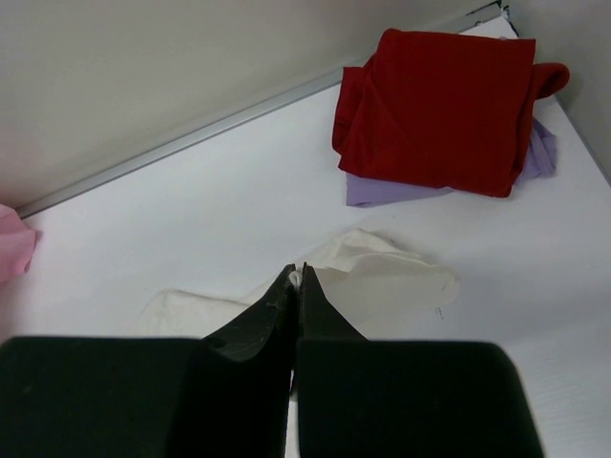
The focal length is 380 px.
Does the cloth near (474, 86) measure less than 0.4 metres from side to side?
Yes
